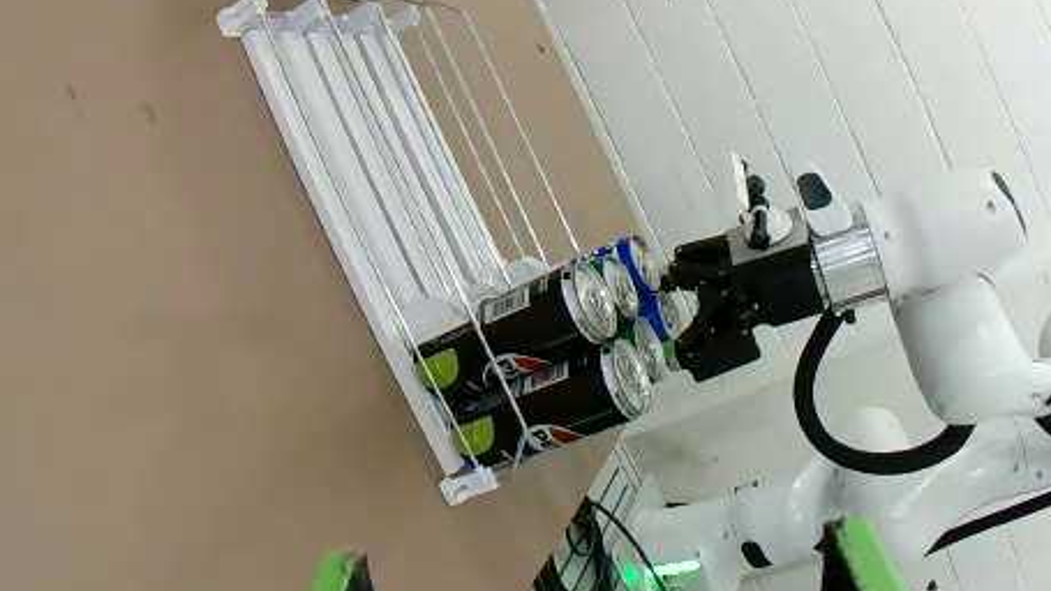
- In this image, is the black can at column 541, row 324 narrower than 0.097 m? Yes or no?
- yes
- The black can at column 541, row 324 or the white rack at column 403, row 220: which one is farther away from the camera? Answer in a sentence.
- The white rack lies farther out.
- Quick question, how long is the black can at column 541, row 324? Roughly is fine. Tell me briefly.
- Around 0.14 m long.
